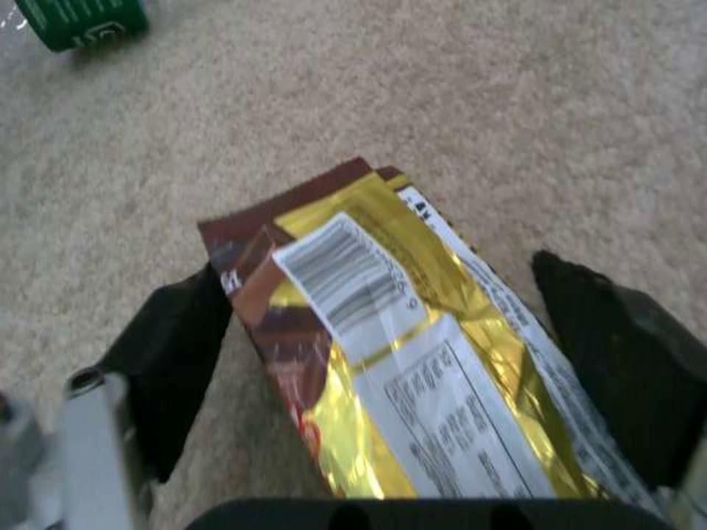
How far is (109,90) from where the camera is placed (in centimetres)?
19.1

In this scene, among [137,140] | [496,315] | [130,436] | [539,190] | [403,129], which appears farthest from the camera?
[137,140]

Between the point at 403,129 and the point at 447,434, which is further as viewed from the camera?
the point at 403,129

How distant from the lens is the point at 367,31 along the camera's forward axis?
0.175 m

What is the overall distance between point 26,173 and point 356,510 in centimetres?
21.0

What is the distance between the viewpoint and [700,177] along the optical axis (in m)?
0.113

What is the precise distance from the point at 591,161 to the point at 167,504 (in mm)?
157

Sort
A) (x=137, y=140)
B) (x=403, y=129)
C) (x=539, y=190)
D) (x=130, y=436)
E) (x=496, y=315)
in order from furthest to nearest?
(x=137, y=140) > (x=403, y=129) > (x=539, y=190) > (x=496, y=315) > (x=130, y=436)

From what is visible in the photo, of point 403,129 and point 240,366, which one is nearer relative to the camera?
point 240,366

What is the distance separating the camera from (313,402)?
89 millimetres

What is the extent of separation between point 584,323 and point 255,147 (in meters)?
0.129

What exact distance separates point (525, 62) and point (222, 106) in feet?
0.446

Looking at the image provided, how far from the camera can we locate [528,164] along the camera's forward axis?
12.6cm

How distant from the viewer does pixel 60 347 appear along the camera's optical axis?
12.7cm

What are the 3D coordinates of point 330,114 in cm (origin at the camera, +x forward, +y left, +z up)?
(15.4, 1.1, 4.9)

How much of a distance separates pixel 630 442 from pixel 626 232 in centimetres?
5.2

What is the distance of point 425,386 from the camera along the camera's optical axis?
0.086m

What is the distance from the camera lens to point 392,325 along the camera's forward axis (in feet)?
0.305

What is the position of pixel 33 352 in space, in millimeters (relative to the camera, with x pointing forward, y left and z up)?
(128, 116, -23)

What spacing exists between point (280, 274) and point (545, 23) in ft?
0.469

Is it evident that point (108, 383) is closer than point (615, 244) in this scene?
Yes

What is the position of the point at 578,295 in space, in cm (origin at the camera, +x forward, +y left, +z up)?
(9.5, -6.0, -0.6)

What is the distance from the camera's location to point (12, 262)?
14.9cm
